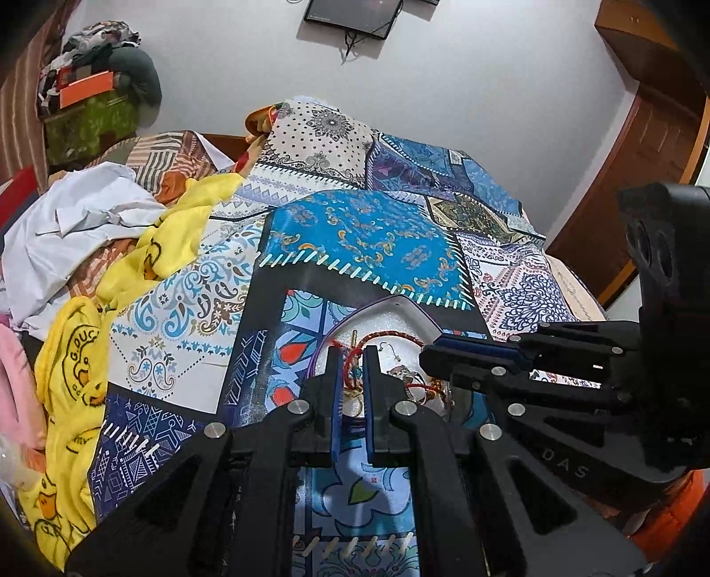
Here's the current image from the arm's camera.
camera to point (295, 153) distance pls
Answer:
48.5 centimetres
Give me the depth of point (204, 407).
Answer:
14.8 centimetres
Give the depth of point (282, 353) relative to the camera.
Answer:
16.5 centimetres
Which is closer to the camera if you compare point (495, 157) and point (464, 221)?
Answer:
point (464, 221)
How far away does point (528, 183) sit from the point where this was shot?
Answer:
158.4 centimetres
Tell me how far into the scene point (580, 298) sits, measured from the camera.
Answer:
36.5 centimetres
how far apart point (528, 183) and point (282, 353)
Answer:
207.2 centimetres
